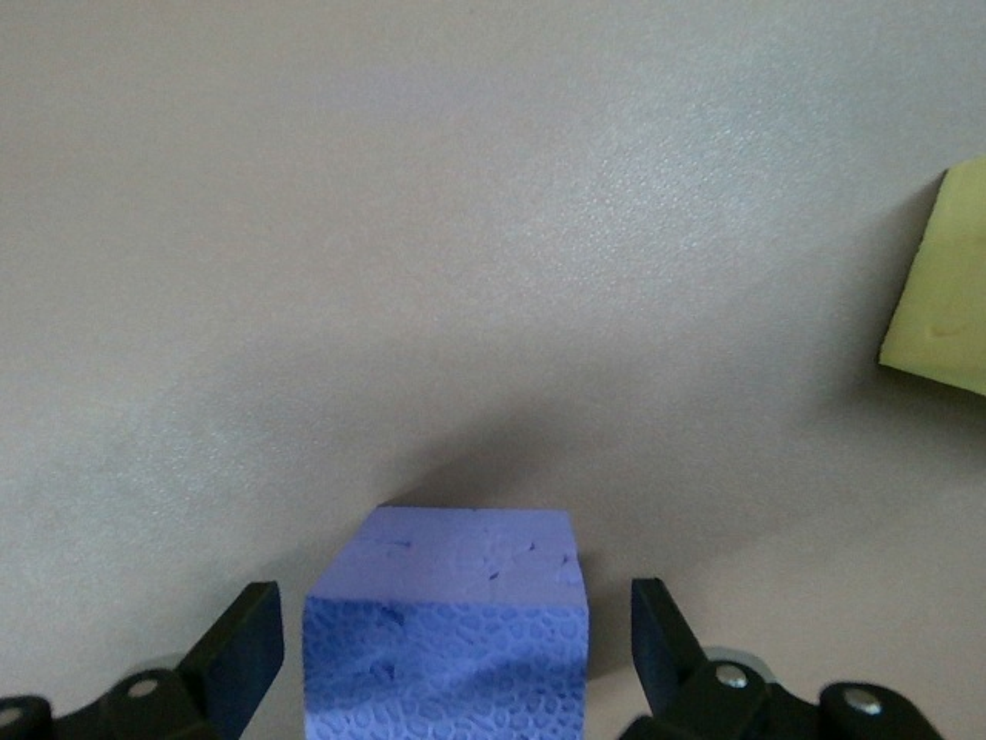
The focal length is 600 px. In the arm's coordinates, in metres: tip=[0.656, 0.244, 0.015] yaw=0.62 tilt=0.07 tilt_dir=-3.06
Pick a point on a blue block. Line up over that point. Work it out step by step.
Blue block: at (447, 620)
Going straight down, the gripper lands at: (457, 589)
Gap right in the image ~ 0.003 m
Gap up in the image ~ 0.013 m (measured parallel to the ground, though from here the point appears below the landing spot)
Image right, in the arm's axes = (cos(yaw), sin(yaw)) = (cos(0.62), sin(0.62)) = (0.814, 0.581)
Image up, in the arm's axes = (-sin(yaw), cos(yaw)) = (-0.581, 0.814)
Move = gap right * image right + gap up * image up = 0.003 * (0.814, 0.581) + 0.013 * (-0.581, 0.814) = (-0.005, 0.012) m
Target = tip + move = (0.656, 0.244) + (-0.005, 0.012) = (0.651, 0.256) m
Distance to move = sqrt((-0.005)**2 + 0.012**2) = 0.013 m
Lined up to begin with (within 0.02 m)? 0.013 < 0.02, so yes
